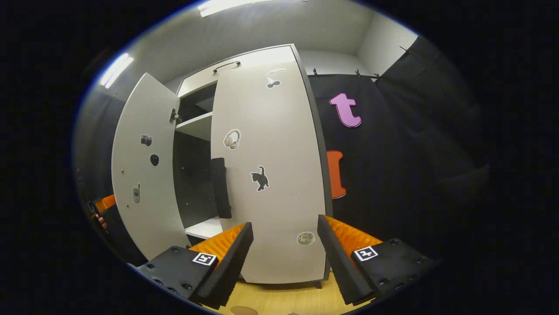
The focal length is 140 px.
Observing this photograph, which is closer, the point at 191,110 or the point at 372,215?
the point at 191,110

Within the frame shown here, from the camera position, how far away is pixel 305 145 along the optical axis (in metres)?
0.307

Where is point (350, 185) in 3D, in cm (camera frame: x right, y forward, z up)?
(42.6, 77.1, -17.1)

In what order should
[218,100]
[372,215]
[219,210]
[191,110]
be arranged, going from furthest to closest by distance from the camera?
[372,215] > [191,110] > [218,100] > [219,210]

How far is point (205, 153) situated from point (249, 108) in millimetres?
499

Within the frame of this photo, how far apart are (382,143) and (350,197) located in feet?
1.491

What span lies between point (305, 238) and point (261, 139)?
286mm

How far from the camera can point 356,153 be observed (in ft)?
2.537

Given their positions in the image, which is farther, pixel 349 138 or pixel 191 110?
pixel 349 138

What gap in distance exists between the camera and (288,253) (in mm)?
281

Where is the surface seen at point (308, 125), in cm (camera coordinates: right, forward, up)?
(6.5, 31.2, 9.4)

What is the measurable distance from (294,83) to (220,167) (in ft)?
1.019

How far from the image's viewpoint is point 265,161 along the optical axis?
0.313 metres

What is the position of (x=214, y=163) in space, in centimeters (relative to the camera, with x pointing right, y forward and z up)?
(-14.8, 29.0, -0.7)

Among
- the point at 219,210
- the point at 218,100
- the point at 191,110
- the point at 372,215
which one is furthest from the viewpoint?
the point at 372,215

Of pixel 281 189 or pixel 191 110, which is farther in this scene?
pixel 191 110

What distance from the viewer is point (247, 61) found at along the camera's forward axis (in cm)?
39.0

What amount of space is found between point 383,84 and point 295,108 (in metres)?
0.998

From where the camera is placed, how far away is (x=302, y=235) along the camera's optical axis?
0.283m

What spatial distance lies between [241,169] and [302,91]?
27.4 cm

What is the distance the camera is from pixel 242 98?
0.347 m

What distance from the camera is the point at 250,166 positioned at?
0.316m

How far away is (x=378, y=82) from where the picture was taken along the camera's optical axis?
2.412 feet
